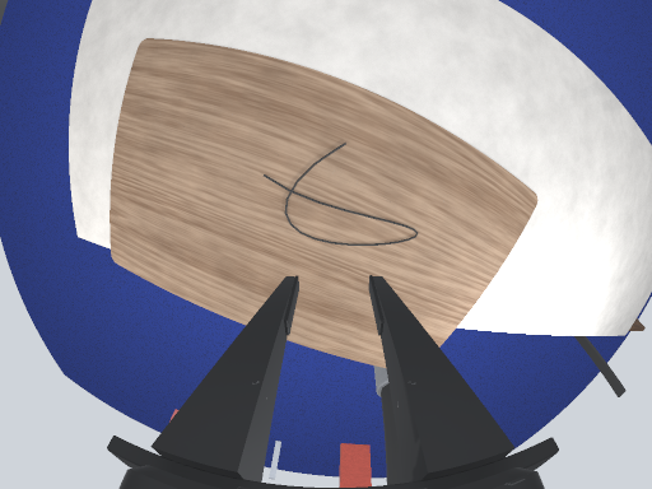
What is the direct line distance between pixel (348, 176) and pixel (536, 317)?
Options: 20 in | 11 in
20 in
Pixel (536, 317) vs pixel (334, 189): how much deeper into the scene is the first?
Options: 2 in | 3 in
3 in
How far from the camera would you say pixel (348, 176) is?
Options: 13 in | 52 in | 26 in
13 in
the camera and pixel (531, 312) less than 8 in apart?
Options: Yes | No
No
